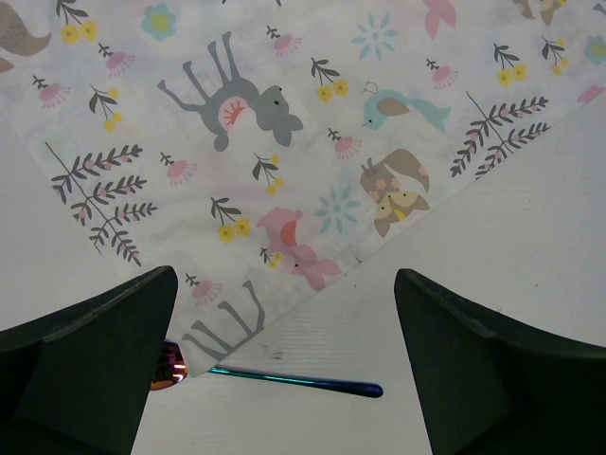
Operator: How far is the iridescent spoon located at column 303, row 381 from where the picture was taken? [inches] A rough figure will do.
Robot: 12 in
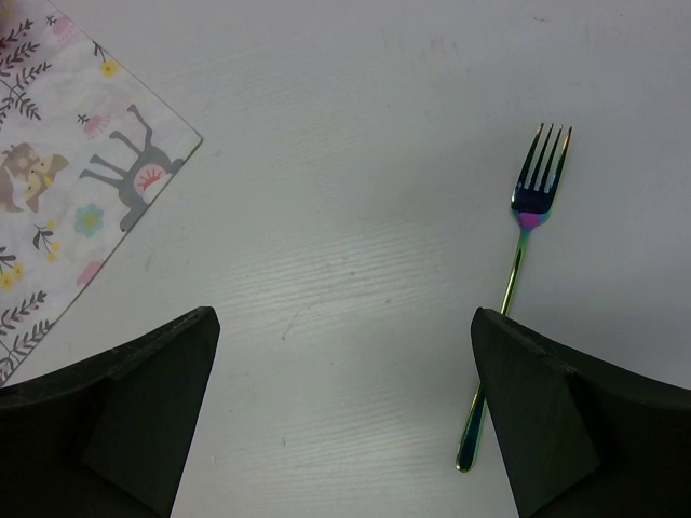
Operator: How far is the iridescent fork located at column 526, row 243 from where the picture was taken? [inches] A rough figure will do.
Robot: 10 in
